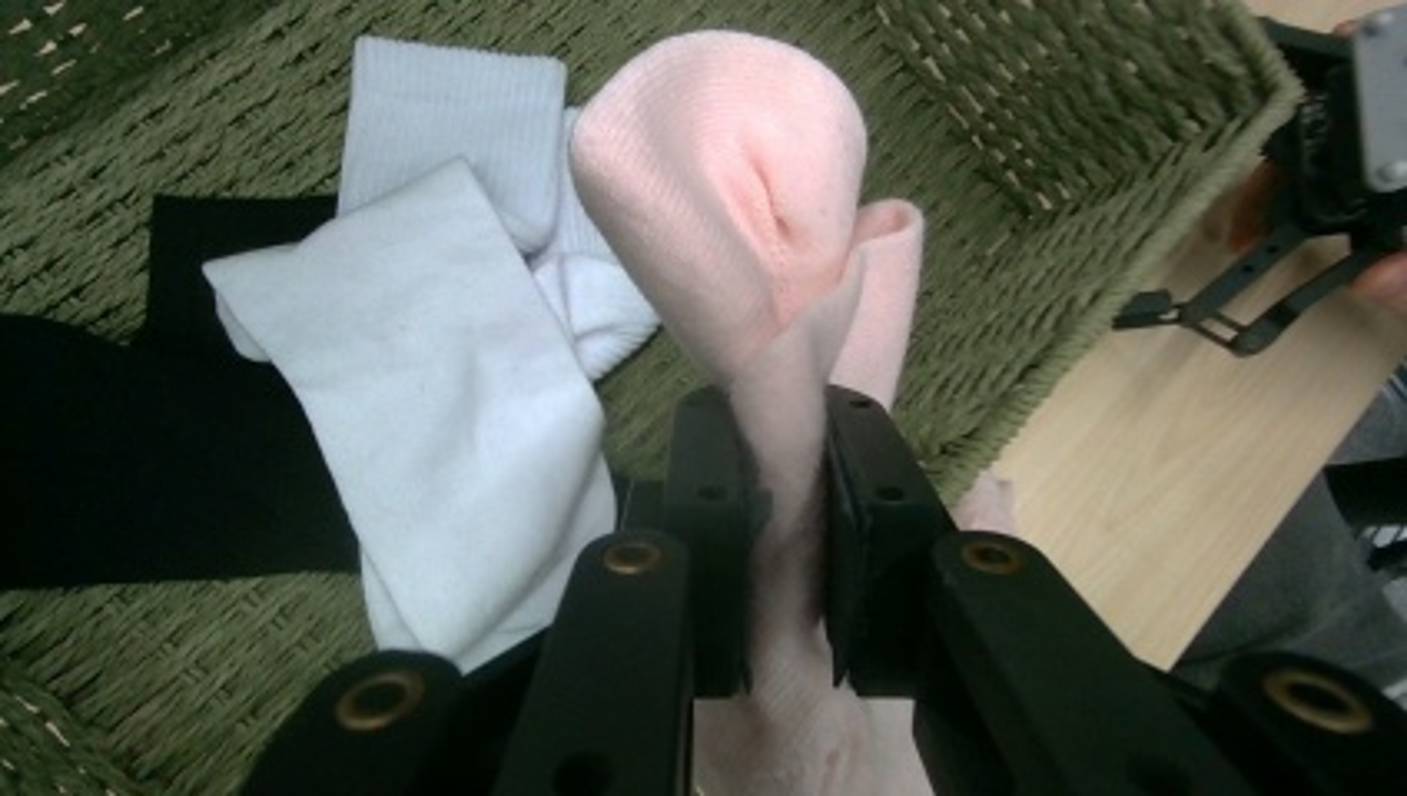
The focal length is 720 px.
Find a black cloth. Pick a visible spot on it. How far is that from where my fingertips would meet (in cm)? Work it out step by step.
Where the fingertips would meet: at (769, 439), depth ≈ 11.2 cm
Black cloth: at (164, 472), depth ≈ 21.1 cm
Forward = object depth − fingertip depth = 21.1 − 11.2 = 9.9 cm
Right of the fingertips ≈ -17.0 cm
Down from the fingertips ≈ 1.6 cm
Straight-line distance = √(forward² + right² + down²) = √(9.9² + (-17.0)² + 1.6²) = 19.7 cm
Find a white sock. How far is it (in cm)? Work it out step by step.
Location: (393, 310)
Opposite edges: (334, 468), (572, 358)
Size in the image = √((572 − 334)² + (468 − 358)²) = 262 px
Physical size ≈ 7.8 cm
Depth = focal length × physical size ÷ size in the image = 720 × 7.8 ÷ 262 = 21.4 cm
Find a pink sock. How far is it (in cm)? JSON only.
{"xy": [721, 131], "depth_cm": 9.0}
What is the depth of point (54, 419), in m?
0.205
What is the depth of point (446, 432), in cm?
21.8
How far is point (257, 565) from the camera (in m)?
0.225
